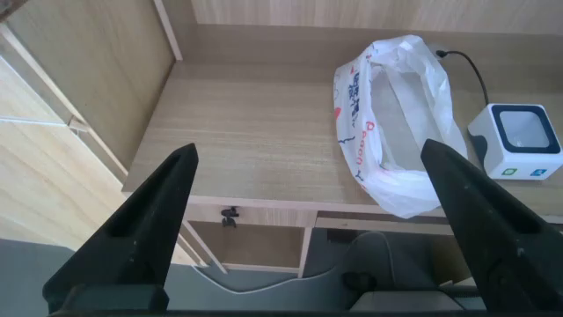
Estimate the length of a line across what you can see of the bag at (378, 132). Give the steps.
True size ≈ 19.6 cm
Opposite edges: (339, 143), (451, 113)
Size in pixels = √((451 - 339)² + (143 - 113)²) = 116 px
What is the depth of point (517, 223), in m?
0.084
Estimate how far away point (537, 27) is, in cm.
68.4
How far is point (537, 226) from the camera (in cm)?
8.0
